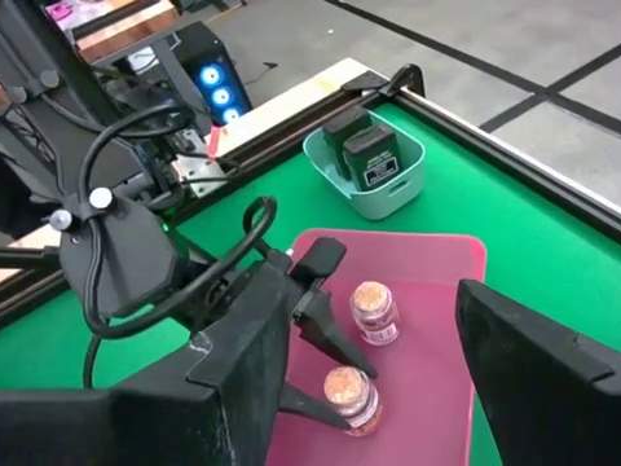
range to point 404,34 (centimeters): 261.6
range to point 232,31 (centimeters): 352.9
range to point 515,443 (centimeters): 8.2
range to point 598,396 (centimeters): 5.8
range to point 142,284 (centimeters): 24.5
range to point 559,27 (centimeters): 215.3
